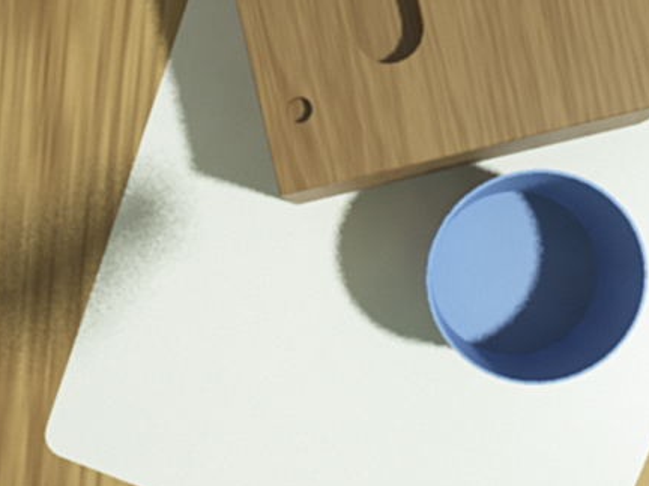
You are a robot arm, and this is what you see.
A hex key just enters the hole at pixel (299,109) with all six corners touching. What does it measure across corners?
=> about 8 mm
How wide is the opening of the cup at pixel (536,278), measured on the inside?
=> about 65 mm
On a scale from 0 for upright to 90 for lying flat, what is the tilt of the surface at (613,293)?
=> about 5°
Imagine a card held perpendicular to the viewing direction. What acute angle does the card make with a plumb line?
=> about 87°
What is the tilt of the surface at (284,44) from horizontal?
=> about 0°
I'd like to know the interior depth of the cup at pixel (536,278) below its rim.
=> about 45 mm
